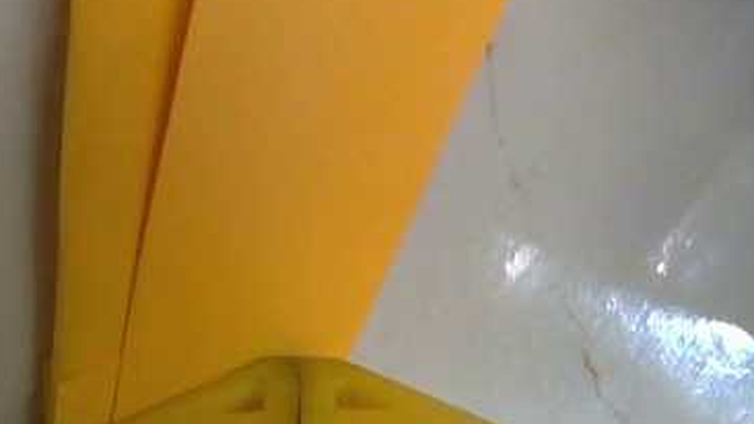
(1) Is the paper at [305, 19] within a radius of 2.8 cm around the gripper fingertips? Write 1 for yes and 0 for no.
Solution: 0
